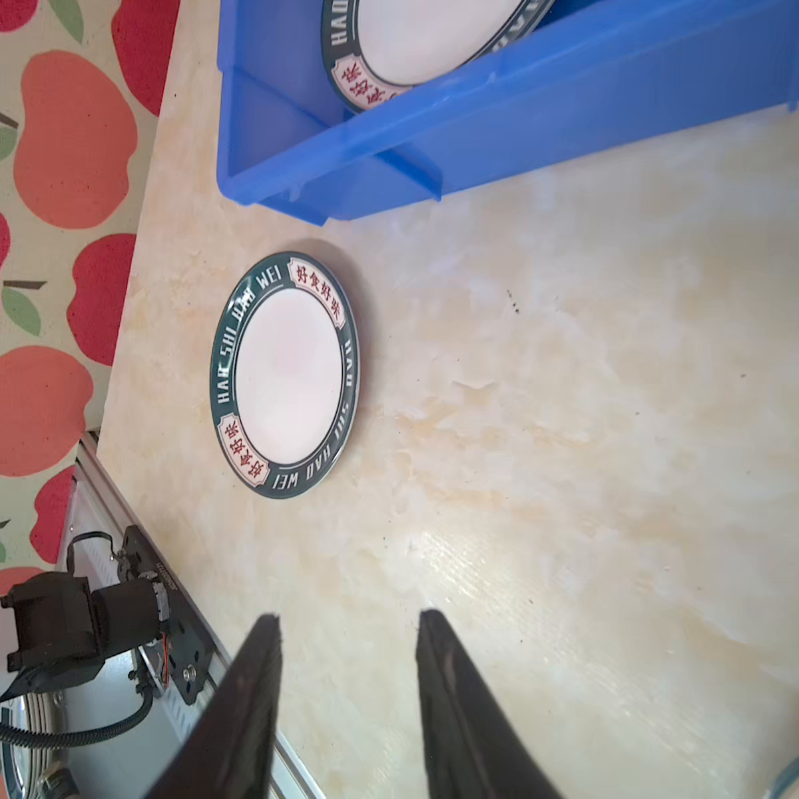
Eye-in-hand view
1. The gripper needs to line up with the plate seen at [285, 342]; what side-to-side move does that take?
A: 4.8 centimetres right B: 4.8 centimetres left
B: 4.8 centimetres left
2. In the image seen by the wrist camera, must the arm shift upward or downward to aim at the blue plastic bin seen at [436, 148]?
A: up B: down
A: up
3. How far forward, along the gripper's axis, is the plate seen at [285, 342] from the tips of the jaws?
A: 18.6 centimetres B: 27.8 centimetres
B: 27.8 centimetres
4. Before grasping the blue plastic bin, should you move the gripper right?
A: No B: Yes
B: Yes
